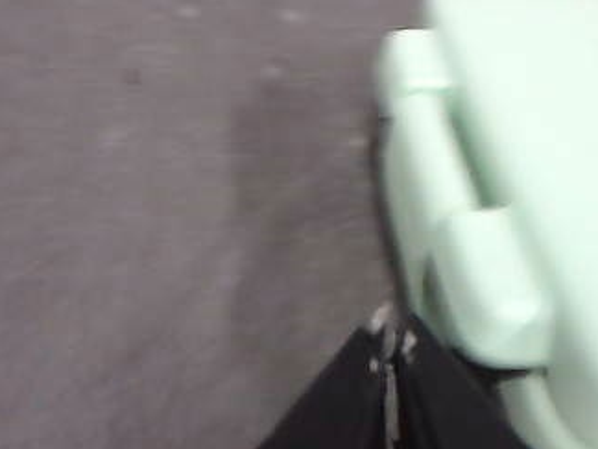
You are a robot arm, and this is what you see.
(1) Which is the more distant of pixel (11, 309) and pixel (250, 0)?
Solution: pixel (250, 0)
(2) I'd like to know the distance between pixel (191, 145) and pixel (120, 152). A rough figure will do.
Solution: approx. 33 millimeters
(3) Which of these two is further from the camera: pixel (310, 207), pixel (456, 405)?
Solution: pixel (310, 207)
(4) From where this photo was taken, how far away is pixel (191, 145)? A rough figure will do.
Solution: approx. 422 millimeters
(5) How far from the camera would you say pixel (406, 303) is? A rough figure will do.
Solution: approx. 347 millimeters
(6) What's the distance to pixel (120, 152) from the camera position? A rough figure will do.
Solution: approx. 412 millimeters
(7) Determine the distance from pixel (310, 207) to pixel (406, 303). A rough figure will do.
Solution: approx. 71 millimeters
